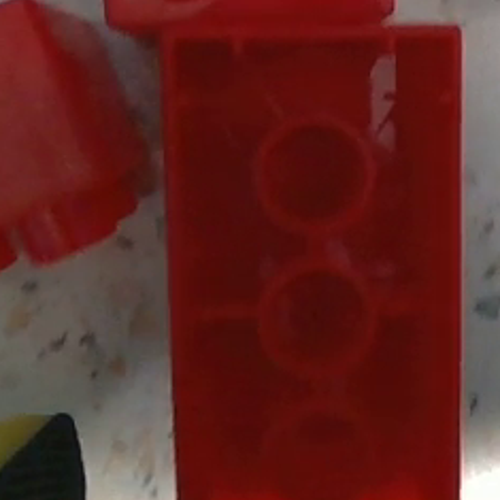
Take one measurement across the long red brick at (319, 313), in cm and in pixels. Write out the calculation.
Physical size ≈ 3.2 cm
Edge pixels: (171, 318), (461, 309)
Size in the image = √((461 − 171)² + (318 − 309)²) = 290 px
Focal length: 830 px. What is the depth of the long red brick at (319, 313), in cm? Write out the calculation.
Distance = focal length × physical size / size in the image = 830 × 3.2 / 290 = 9.2 cm
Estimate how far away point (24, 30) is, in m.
0.08
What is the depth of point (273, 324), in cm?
9.0
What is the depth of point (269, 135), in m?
0.09
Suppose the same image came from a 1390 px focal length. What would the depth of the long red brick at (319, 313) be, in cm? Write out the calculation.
Distance = focal length × physical size / size in the image = 1390 × 3.2 / 290 = 15.3 cm
